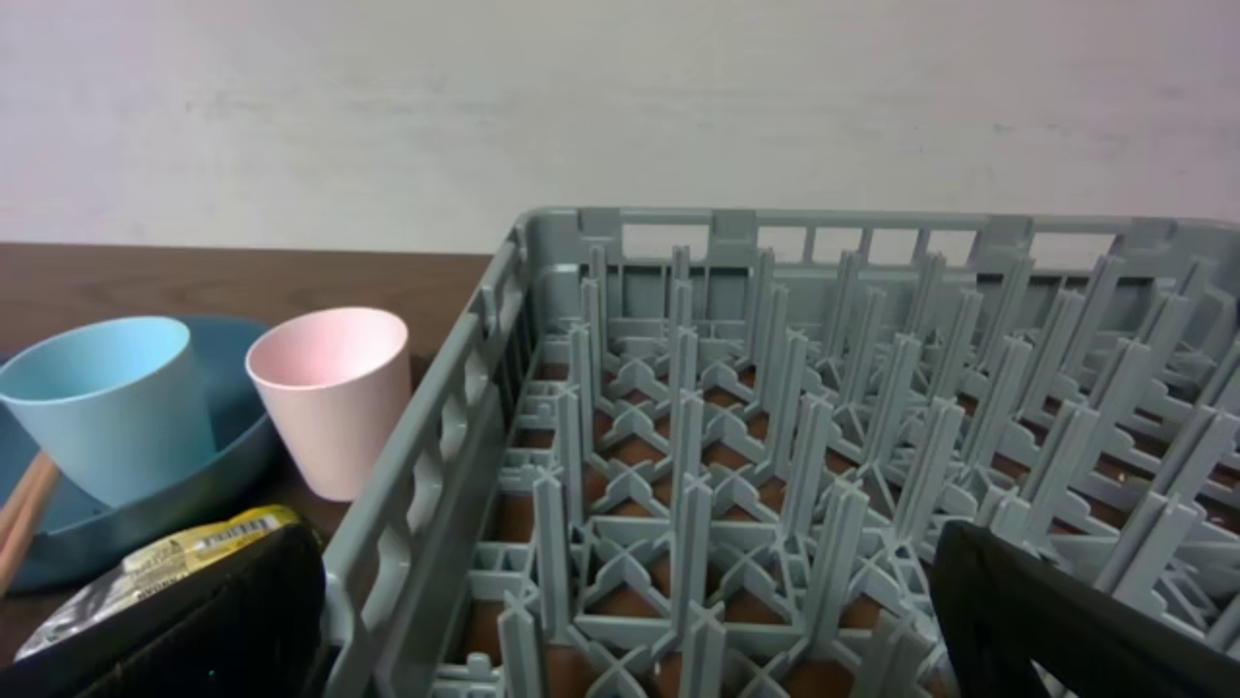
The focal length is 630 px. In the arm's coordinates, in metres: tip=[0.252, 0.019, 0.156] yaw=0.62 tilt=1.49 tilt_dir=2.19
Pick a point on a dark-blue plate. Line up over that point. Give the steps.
Dark-blue plate: at (92, 534)
Going straight down, the gripper lands: below the image
Error right in the image ~ -0.223 m
Error up in the image ~ 0.123 m
Image right, in the arm's axes = (cos(yaw), sin(yaw)) = (cos(0.62), sin(0.62)) = (0.814, 0.581)
Image up, in the arm's axes = (-sin(yaw), cos(yaw)) = (-0.581, 0.814)
Move = error right * image right + error up * image up = -0.223 * (0.814, 0.581) + 0.123 * (-0.581, 0.814) = (-0.253, -0.029) m
Target = tip + move = (0.252, 0.019) + (-0.253, -0.029) = (-0.001, -0.010) m
Distance to move = sqrt((-0.253)**2 + (-0.029)**2) = 0.255 m
Lined up before the move (within 0.02 m)? 0.255 >= 0.02, so no
